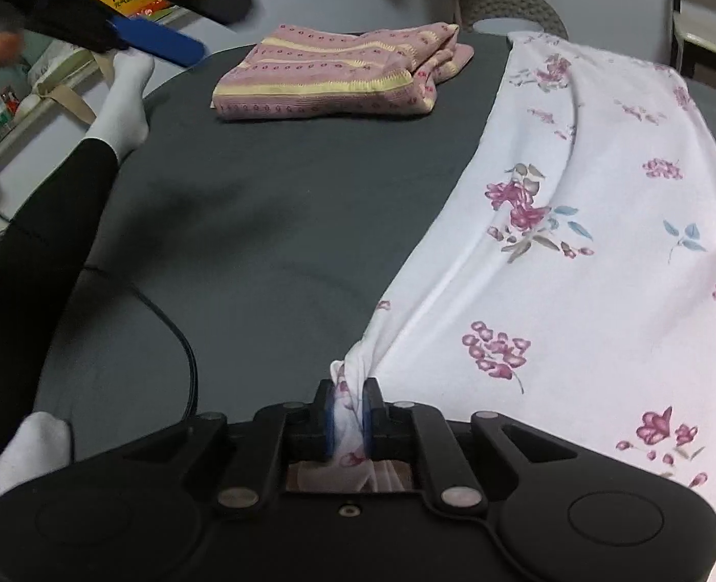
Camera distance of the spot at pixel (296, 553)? 4.3 cm
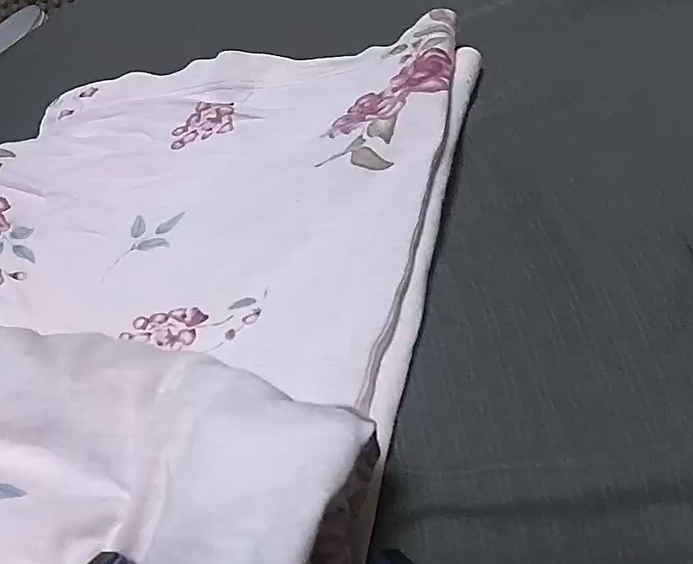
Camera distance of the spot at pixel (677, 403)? 13.0 cm
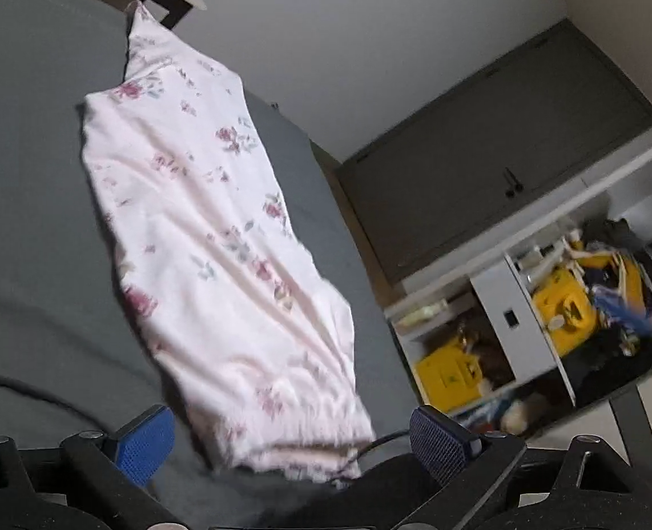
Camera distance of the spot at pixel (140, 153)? 33.6 cm
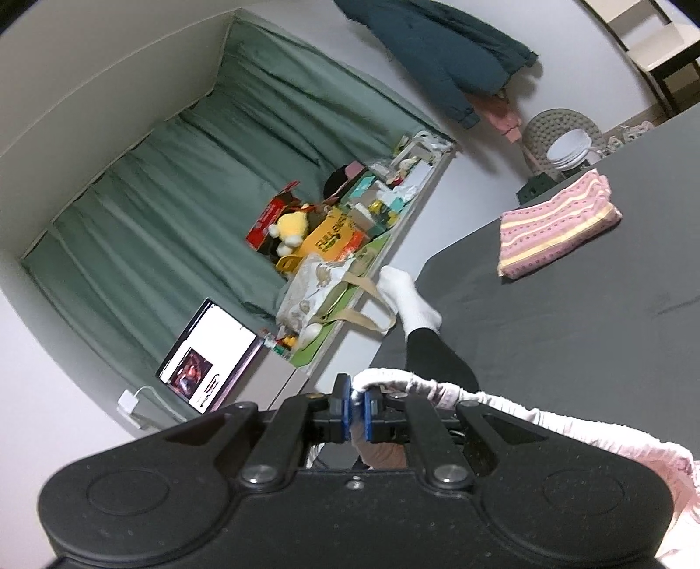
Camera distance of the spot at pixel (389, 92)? 132.6 cm
